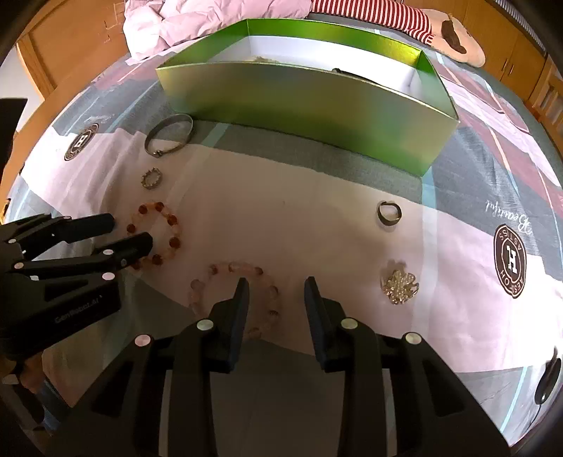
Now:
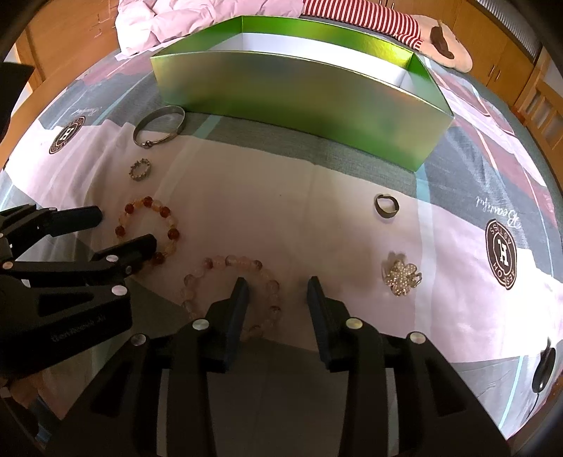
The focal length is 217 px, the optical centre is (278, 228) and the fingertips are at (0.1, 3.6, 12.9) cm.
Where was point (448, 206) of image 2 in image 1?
[455, 212]
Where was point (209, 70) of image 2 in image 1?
[214, 80]
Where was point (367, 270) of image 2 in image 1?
[366, 278]
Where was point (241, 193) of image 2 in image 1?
[245, 202]
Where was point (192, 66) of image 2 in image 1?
[197, 77]
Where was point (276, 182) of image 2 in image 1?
[279, 191]
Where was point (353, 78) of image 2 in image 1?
[357, 85]
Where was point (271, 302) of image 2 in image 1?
[270, 307]
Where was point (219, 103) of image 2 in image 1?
[226, 111]
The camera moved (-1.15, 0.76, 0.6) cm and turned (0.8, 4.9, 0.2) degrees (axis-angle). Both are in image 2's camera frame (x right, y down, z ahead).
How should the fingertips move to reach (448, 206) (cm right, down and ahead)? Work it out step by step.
Same point in image 1: (455, 212)
Lens distortion: large, but it mostly cancels out here
Corrected for the turn = (455, 212) rotated by (-0.8, -4.9, -0.2) degrees = (426, 215)
Parallax in x = 426 - 448 = -22 px
Pixels from centre = 426 - 278 = 148 px
Depth = (focal length * move right - pixels from centre * move ahead) / parallax = (217 * (-1.15) - 148 * 0.6) / (-22) = (-249.55 - 88.8) / (-22) = -338.35 / (-22) = 15.4 cm
Right of the camera ~ 15.7 cm
Down from the camera ~ -2.0 cm
From the fingertips = (right, down, depth) - fingertips = (15.7, -2.0, 15.4) - (0.1, 3.6, 12.9) = (15.6, -5.6, 2.5) cm
Between the fingers? no
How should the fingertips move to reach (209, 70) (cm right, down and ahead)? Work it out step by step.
Same point in image 1: (214, 80)
Lens distortion: too large to triangulate
Depth ~ 14.3 cm
Right of the camera ~ -6.0 cm
Down from the camera ~ -13.7 cm
From the fingertips = (right, down, depth) - fingertips = (-6.0, -13.7, 14.3) - (0.1, 3.6, 12.9) = (-6.1, -17.3, 1.4) cm
Between the fingers? no
